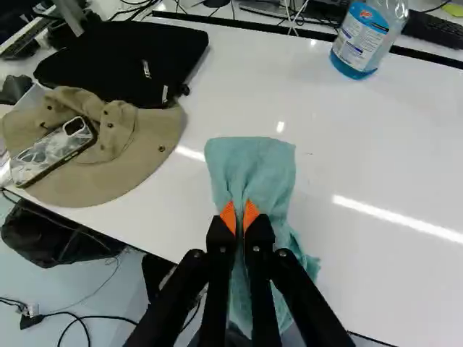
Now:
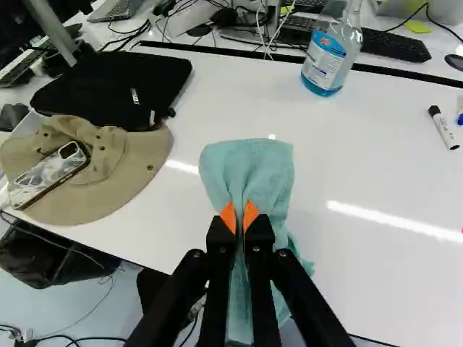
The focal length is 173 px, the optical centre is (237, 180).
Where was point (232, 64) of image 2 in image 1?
[253, 39]
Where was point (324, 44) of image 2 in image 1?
[364, 17]
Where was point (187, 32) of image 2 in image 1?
[202, 2]
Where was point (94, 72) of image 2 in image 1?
[102, 42]
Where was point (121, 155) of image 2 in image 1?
[130, 133]
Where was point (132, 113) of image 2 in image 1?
[142, 88]
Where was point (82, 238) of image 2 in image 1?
[87, 221]
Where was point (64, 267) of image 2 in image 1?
[70, 247]
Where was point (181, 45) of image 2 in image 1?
[197, 16]
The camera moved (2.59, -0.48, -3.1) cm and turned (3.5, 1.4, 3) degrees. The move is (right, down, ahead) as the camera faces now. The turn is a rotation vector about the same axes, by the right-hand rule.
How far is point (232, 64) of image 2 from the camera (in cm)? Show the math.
Match in image 1: (253, 39)
Lens distortion: small
Corrected for the turn = (253, 39) rotated by (-3.5, -1.4, -3) degrees = (241, 55)
Disparity in x = 241 − 232 = 9 px, too small to triangulate
Depth ≈ 50.5 cm
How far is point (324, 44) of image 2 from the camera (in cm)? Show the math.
Match in image 1: (364, 17)
Lens distortion: too large to triangulate
Depth ≈ 35.4 cm
